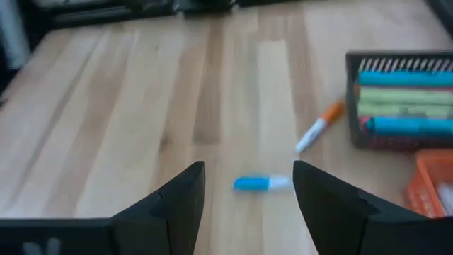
fingertip-to-orange-and-white marker located at 330,115 distance: 0.20 m
EE-frame vertical error the blue-capped marker located at 265,183: down by 0.08 m
approach-axis distance from the gripper tips to the orange bin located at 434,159: 0.07 m
the orange bin offset from gripper (L/R): right by 0.16 m
gripper approach offset of the blue-capped marker located at 265,183: 0.11 m
the blue-capped marker located at 265,183 left-right relation to gripper: right
the blue marker located at 415,127 depth along approach from the jaw tips: 0.11 m
the blue marker located at 415,127 offset left or right of the gripper: right by 0.17 m
